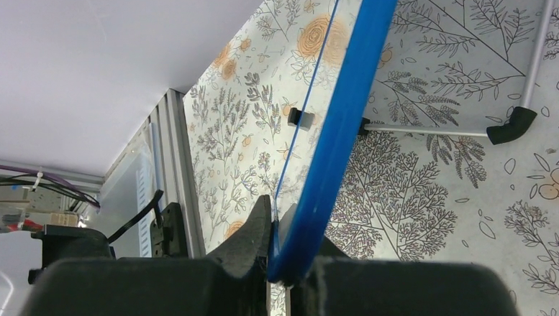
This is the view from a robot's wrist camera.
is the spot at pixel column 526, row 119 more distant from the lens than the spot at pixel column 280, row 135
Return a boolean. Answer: False
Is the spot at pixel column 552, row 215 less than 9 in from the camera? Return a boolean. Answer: True
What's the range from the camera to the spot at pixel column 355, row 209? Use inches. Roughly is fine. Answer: Roughly 9 in.
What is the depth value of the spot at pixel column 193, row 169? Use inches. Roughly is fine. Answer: Roughly 16 in.
